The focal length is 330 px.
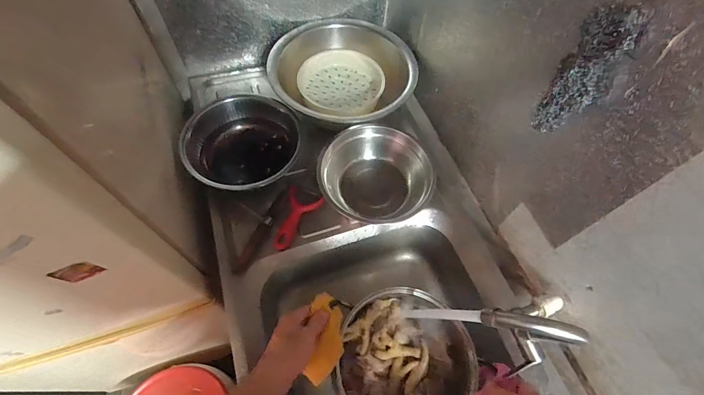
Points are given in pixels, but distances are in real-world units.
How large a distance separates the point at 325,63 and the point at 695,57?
76.2 cm

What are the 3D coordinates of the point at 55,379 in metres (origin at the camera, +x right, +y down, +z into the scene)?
(-0.775, 0.476, 0.897)

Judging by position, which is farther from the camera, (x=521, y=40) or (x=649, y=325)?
(x=521, y=40)

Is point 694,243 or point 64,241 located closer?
point 694,243

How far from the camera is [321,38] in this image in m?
0.839

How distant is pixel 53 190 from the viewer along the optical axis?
437 millimetres

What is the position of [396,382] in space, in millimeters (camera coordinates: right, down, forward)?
(77, 319, 574)

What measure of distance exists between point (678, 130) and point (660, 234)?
11.8 centimetres

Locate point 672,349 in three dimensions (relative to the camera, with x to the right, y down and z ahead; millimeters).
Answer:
(387, 183, 393)

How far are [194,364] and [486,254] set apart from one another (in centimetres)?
91.6

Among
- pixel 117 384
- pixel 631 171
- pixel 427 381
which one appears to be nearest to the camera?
pixel 631 171

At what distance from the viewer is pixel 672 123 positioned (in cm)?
32.8

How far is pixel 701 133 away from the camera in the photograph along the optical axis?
30.7 cm

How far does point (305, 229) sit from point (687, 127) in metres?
0.576

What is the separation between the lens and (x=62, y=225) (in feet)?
1.615

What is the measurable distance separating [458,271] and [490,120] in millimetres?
386

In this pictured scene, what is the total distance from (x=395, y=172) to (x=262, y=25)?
0.490m

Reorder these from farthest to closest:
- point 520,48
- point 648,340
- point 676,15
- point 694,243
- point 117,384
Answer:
1. point 117,384
2. point 520,48
3. point 648,340
4. point 694,243
5. point 676,15

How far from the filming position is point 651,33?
1.071 ft

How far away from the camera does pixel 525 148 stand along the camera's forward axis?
535 mm

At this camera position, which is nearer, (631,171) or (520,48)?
(631,171)

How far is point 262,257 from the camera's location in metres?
0.660

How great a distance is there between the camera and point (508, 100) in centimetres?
54.8
